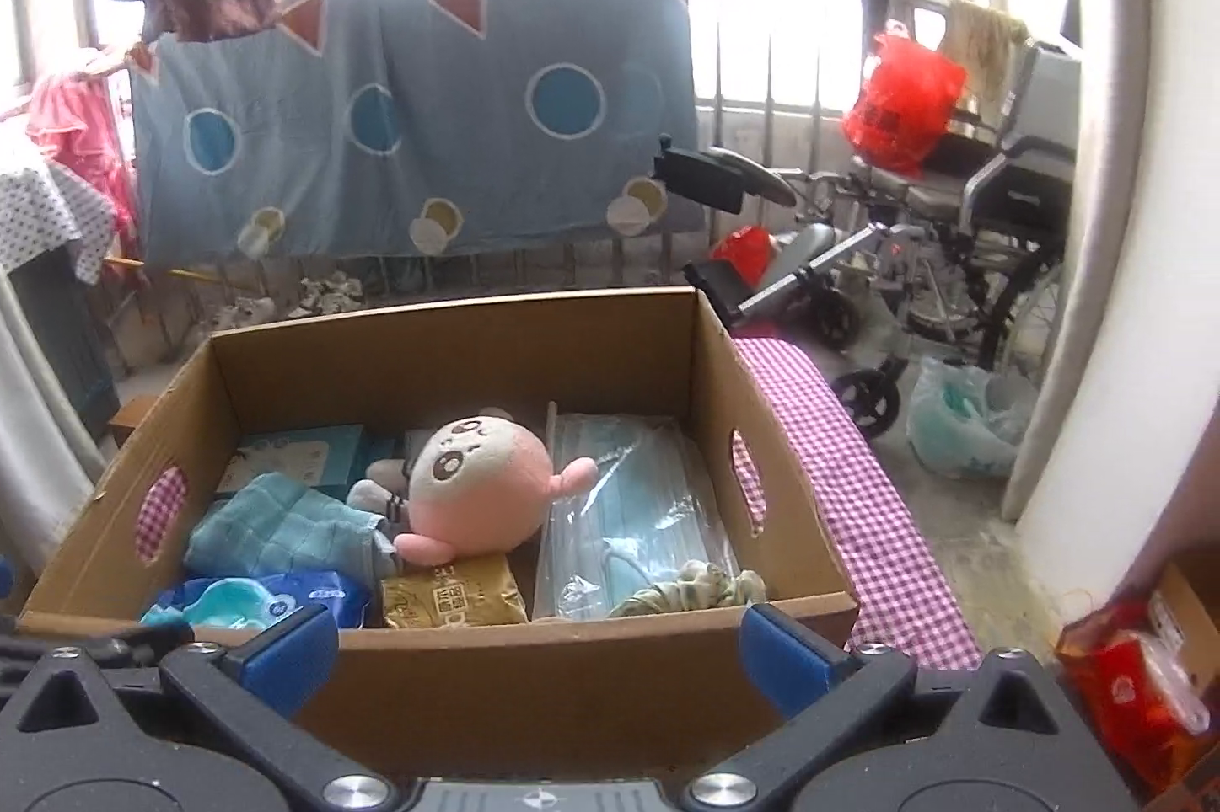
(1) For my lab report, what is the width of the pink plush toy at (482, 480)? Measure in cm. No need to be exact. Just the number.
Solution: 8
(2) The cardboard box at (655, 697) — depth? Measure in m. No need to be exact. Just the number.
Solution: 0.23
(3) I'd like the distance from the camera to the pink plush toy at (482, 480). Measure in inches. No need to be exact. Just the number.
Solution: 14
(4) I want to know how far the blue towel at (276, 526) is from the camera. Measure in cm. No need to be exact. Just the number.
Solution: 38
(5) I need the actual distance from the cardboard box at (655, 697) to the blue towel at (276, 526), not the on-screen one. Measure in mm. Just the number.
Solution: 270
